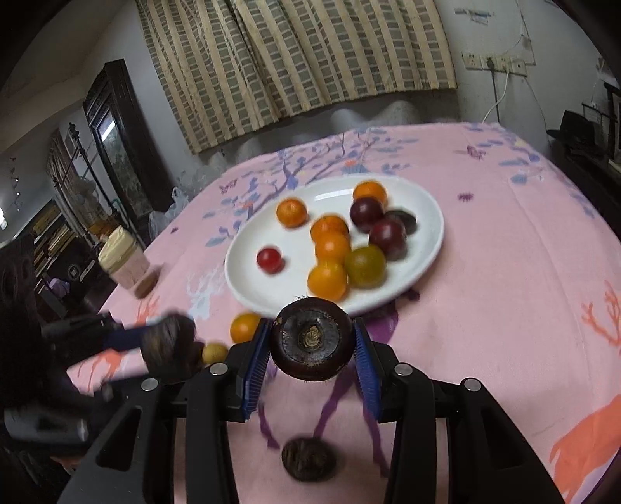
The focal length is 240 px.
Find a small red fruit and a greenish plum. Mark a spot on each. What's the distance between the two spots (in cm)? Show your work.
Small red fruit: pixel (269, 259), depth ≈ 26.2 cm
Greenish plum: pixel (366, 266), depth ≈ 19.9 cm
Offset across the image ≈ 9.3 cm
Depth offset = 26.2 − 19.9 = 6.3 cm
Straight-line distance = √(offset across the image² + depth offset²) = √(9.3² + 6.3²) = 11.2 cm
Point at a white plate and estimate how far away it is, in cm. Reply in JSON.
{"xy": [427, 232], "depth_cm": 23.3}
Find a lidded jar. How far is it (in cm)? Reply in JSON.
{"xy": [124, 259], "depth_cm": 31.6}
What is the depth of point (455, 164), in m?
0.346
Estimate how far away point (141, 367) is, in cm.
23.3
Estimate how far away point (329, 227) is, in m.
0.257
